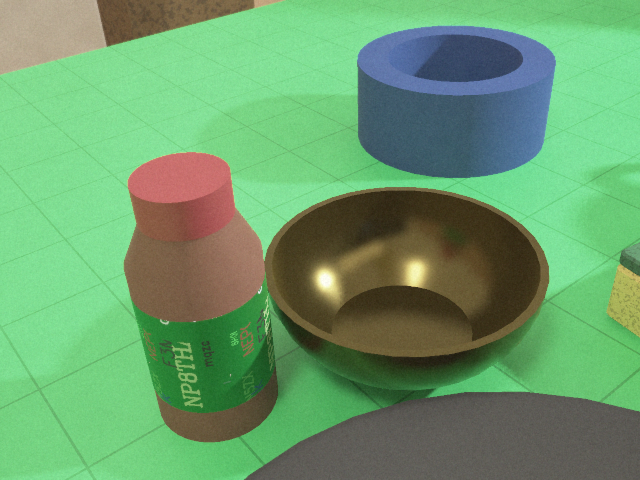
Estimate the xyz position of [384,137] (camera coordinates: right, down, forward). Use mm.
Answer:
(36, -57, 386)

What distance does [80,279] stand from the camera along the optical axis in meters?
0.32

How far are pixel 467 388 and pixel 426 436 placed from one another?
0.05 meters

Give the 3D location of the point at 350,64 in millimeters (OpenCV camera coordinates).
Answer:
(23, -133, 525)

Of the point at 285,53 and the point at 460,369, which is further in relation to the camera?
the point at 285,53

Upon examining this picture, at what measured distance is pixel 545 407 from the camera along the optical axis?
21.5 centimetres

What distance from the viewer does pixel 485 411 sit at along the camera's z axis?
0.22 metres

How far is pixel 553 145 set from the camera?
1.327 ft

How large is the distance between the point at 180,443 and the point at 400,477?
0.08 m

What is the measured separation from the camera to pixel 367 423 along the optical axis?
8.36 inches

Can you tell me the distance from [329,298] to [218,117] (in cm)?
21.2

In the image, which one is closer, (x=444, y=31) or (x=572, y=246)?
(x=572, y=246)

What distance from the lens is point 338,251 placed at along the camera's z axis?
0.970 feet

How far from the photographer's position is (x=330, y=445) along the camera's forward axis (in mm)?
207

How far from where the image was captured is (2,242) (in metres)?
0.35

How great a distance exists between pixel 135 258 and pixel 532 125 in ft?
0.82

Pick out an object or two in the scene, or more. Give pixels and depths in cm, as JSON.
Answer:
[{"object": "bottle", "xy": [200, 298], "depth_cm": 20.3}]

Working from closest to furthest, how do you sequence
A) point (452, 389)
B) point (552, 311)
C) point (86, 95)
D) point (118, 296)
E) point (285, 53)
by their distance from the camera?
1. point (452, 389)
2. point (552, 311)
3. point (118, 296)
4. point (86, 95)
5. point (285, 53)
